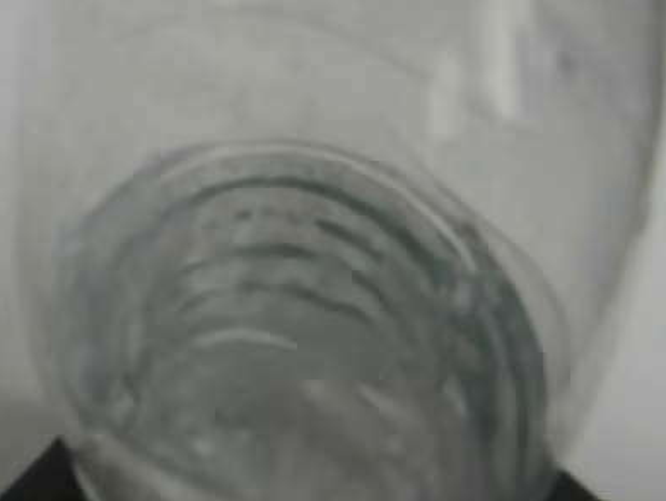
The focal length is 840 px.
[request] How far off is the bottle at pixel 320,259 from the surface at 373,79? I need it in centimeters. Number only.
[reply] 10
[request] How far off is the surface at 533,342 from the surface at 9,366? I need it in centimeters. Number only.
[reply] 12
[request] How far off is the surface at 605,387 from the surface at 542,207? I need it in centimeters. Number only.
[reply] 7
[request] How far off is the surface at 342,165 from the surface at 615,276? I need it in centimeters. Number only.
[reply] 8
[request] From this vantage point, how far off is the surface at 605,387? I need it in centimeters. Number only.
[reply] 19
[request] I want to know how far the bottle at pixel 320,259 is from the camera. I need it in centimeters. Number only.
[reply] 20
